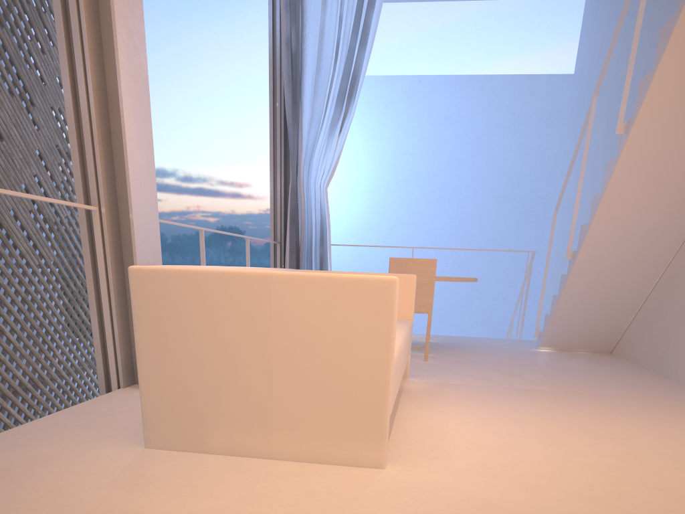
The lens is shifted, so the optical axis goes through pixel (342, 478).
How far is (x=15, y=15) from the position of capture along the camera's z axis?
10.9 feet

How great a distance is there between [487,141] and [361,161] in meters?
1.90

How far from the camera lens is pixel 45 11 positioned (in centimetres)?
362

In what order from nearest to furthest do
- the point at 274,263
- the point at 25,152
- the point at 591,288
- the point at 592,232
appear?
the point at 592,232 → the point at 591,288 → the point at 274,263 → the point at 25,152

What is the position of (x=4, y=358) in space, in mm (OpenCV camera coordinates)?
(-2065, -733, 3361)

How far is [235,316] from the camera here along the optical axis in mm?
1002

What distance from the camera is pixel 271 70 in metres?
2.89

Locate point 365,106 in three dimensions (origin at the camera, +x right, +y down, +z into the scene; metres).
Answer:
(0.35, -5.56, 8.24)

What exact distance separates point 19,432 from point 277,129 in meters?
2.56

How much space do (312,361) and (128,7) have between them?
1.11 metres

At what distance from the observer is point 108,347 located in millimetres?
1596

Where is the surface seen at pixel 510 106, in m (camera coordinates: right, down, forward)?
(2.43, -5.38, 7.96)

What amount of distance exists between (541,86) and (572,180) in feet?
17.0

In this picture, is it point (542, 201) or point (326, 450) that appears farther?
point (542, 201)

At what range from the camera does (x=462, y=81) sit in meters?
7.95

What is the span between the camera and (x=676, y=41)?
4.89 ft

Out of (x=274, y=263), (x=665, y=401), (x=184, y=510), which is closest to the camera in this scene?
(x=184, y=510)

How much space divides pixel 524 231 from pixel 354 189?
273 cm

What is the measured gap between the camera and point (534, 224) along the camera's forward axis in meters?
8.43

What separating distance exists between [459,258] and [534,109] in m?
2.19

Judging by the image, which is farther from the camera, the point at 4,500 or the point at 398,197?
the point at 398,197

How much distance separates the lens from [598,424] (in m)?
1.45

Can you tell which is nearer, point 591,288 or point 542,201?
point 591,288
